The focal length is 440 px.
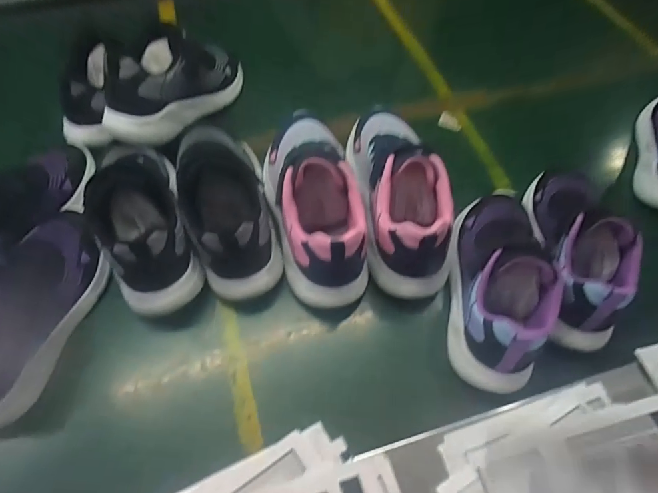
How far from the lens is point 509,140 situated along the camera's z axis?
2.621 ft

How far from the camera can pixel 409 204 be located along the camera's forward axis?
44.3 cm

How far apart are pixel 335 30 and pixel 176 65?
21.45 inches

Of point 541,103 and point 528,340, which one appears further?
point 541,103

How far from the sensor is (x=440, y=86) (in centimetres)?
65.0

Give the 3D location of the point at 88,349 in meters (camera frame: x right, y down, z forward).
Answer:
(-0.239, 0.102, 0.425)

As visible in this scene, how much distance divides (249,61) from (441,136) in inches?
16.79

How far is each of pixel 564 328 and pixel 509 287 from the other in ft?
0.233

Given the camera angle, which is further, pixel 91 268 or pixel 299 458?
pixel 91 268

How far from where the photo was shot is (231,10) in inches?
33.33

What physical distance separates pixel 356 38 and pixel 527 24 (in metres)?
0.332

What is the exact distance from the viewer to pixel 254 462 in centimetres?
33.4

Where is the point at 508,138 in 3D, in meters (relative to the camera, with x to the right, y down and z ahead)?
(0.324, -0.195, 0.799)

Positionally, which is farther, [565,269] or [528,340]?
[565,269]

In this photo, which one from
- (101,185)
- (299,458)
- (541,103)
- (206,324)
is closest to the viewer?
(299,458)

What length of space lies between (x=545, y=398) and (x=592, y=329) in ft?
0.279

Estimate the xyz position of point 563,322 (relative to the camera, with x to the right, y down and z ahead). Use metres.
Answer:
(0.215, 0.070, 0.408)

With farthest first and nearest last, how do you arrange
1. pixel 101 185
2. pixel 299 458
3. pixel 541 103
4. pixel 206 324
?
pixel 541 103 > pixel 206 324 > pixel 101 185 > pixel 299 458

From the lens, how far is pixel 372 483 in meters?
0.316

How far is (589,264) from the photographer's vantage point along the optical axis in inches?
16.74

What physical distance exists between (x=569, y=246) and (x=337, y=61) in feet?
2.333

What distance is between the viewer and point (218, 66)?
55.9 centimetres

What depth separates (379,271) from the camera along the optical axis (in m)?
0.435
